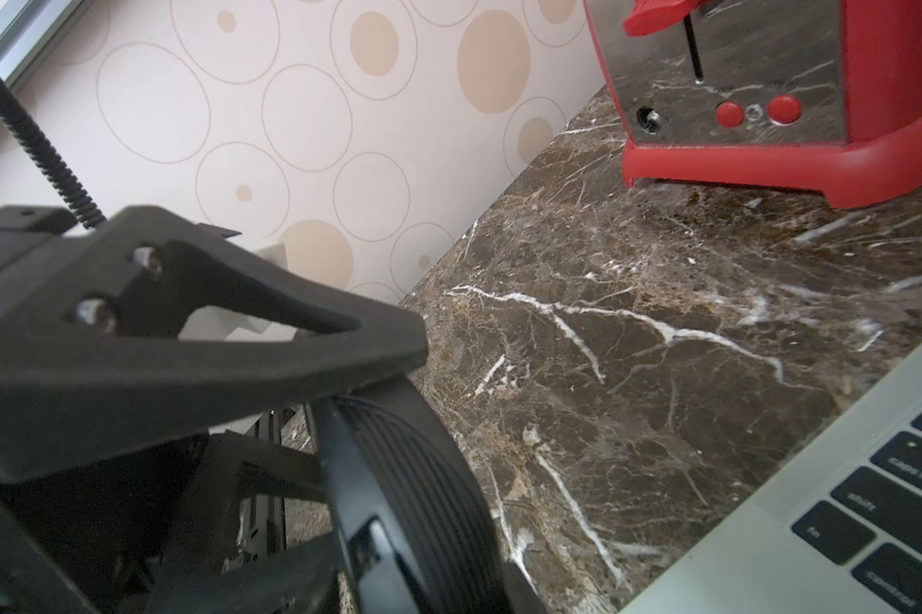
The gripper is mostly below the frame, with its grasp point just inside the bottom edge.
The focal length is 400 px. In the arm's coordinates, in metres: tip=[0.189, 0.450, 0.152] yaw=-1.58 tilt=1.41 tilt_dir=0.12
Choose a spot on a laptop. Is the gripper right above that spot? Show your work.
Laptop: pixel (823, 609)
Spot straight below the gripper: (417, 585)
Offset right in the image ≈ 0.079 m
Offset up in the image ≈ 0.017 m (measured in the arm's xy plane; from this camera angle, the point appears below the landing spot)
Image right, in the arm's axes = (cos(yaw), sin(yaw)) = (cos(-1.58), sin(-1.58)) = (-0.009, -1.000)
Image up, in the arm's axes = (-sin(yaw), cos(yaw)) = (1.000, -0.009)
Move = offset right × image right + offset up × image up = 0.079 × (-0.009, -1.000) + 0.017 × (1.000, -0.009) = (0.016, -0.079) m
Target = tip + move = (0.189, 0.450) + (0.016, -0.079) = (0.205, 0.371) m
Distance to move = √(0.016² + (-0.079)²) = 0.081 m
Lined up (within 0.02 m)? 0.081 ≥ 0.02, so no
